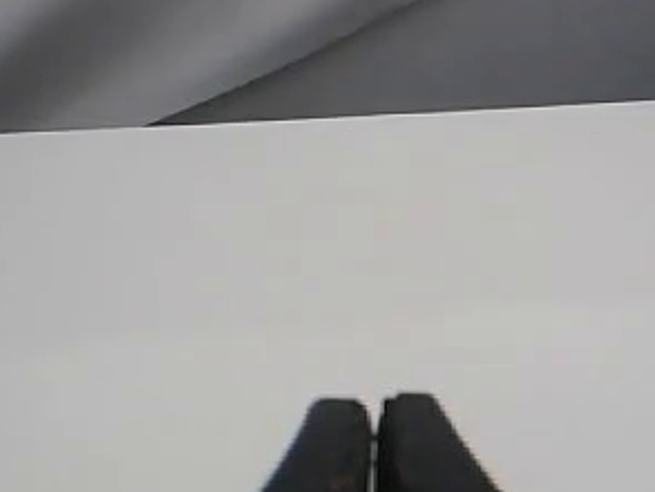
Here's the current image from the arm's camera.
Between point (633, 5) and point (432, 349), the object deeper in the scene is point (633, 5).
The z-distance from the camera to point (83, 269) is 55 centimeters.
The picture puts point (182, 197) at a depth of 62 centimeters.
Relative to the camera, point (369, 211) sits at a depth of 60 centimeters.
Measured from the camera, point (365, 43) is 96 centimeters away.
The camera sees point (372, 365) at a depth of 47 centimeters.
